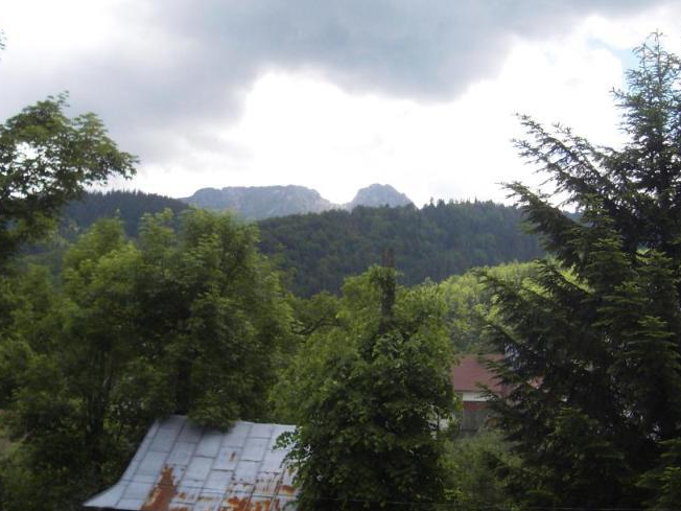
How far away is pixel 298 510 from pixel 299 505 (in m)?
0.10

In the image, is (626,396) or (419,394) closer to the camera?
(626,396)

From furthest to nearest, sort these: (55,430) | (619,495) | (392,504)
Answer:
(55,430) > (392,504) > (619,495)

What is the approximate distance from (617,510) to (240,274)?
15909 mm

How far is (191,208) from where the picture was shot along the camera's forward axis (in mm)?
27736

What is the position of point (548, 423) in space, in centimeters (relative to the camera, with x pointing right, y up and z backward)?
(348, -281, -1410)

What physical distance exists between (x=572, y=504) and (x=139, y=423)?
15.1m

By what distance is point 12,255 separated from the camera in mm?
14139

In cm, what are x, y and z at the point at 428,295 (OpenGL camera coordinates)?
(197, -88, -1896)

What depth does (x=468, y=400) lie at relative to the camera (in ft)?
178

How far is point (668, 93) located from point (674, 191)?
191cm

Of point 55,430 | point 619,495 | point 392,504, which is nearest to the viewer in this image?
point 619,495

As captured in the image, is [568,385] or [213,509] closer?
[568,385]

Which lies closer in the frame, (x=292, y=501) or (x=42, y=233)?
(x=42, y=233)

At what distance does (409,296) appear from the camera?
18.5 meters

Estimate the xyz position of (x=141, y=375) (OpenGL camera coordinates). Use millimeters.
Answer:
(-5554, -3394, -25018)

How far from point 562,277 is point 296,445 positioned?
7105 mm

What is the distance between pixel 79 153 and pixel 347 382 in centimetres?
710

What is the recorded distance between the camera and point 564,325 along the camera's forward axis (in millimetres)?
14020

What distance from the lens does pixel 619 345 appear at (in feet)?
44.5

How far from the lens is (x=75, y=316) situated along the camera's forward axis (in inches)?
998

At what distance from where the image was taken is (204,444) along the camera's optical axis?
870 inches

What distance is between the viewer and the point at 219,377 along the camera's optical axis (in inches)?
969
